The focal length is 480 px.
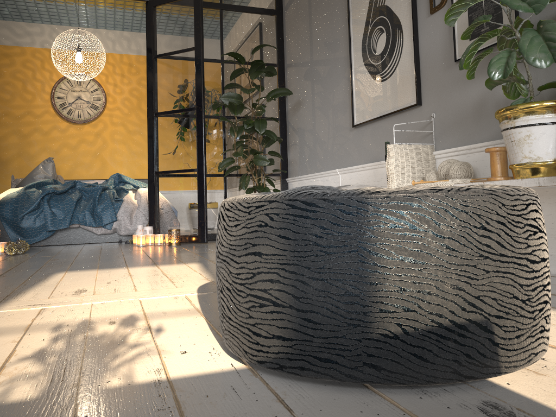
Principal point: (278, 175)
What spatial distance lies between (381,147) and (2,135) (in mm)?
5483

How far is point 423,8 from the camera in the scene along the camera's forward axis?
112 inches

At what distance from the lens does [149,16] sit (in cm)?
461

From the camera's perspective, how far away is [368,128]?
11.3 ft

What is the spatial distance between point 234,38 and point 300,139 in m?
1.26

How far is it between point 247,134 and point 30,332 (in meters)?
3.71

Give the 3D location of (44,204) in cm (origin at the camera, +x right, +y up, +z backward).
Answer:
(-221, -28, -455)

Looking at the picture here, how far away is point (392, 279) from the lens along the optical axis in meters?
0.78

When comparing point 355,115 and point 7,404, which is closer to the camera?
point 7,404

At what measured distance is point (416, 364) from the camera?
2.53 feet

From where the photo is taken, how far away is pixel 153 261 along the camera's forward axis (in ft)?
9.67

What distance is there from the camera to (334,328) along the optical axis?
2.61 ft

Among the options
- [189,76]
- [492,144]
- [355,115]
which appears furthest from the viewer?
[189,76]

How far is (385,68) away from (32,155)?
5.34 meters

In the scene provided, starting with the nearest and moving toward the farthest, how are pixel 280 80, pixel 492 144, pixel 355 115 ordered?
pixel 492 144, pixel 355 115, pixel 280 80

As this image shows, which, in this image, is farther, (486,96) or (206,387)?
(486,96)

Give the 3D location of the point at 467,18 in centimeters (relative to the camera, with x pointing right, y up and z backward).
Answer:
(97, 81, -246)

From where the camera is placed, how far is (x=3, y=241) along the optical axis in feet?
14.8

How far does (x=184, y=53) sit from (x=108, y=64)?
3.11 metres

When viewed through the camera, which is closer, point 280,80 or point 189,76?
point 189,76

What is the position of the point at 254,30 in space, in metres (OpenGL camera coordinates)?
(-0.24, 1.50, -4.98)

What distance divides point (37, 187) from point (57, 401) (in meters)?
4.60

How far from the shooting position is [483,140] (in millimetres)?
2393
